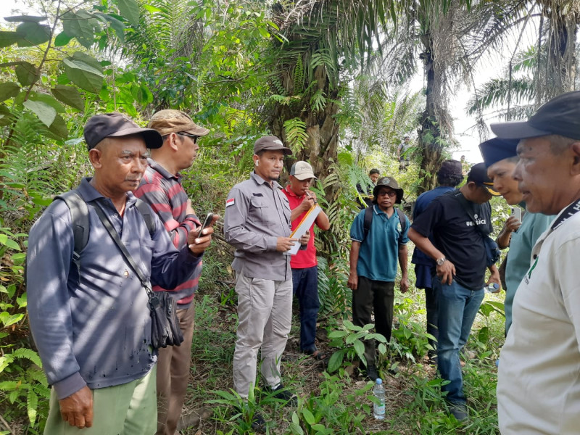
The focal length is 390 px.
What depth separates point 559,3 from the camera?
5.97 metres

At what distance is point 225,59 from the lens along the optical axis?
516 centimetres

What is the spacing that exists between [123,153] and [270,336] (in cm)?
220

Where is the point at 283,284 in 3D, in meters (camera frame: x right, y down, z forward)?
(-0.06, 0.59, 3.40)

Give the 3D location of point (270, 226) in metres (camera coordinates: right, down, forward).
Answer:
(-0.17, 0.08, 3.37)

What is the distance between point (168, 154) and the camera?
2.64 meters

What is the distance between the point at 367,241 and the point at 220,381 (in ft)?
6.61

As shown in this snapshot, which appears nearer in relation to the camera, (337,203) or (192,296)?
(192,296)

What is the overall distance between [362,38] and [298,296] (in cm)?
314

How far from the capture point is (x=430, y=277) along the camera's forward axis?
4.58 m

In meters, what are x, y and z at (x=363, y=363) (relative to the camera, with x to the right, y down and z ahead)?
(0.73, 1.45, 3.85)

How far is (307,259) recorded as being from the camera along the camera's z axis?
4281 millimetres

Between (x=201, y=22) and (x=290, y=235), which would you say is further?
(x=201, y=22)

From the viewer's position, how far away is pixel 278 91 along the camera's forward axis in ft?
16.7

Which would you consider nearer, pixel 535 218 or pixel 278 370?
pixel 535 218

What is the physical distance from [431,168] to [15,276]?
9.13 m

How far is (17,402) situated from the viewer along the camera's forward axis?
259 cm

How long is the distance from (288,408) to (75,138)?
307cm

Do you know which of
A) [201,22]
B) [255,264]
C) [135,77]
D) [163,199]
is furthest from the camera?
[201,22]

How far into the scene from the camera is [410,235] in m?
3.50

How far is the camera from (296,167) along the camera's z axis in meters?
4.16

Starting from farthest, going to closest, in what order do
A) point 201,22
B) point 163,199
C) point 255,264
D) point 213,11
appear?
point 201,22, point 213,11, point 255,264, point 163,199

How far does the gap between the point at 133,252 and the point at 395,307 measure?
4045 mm
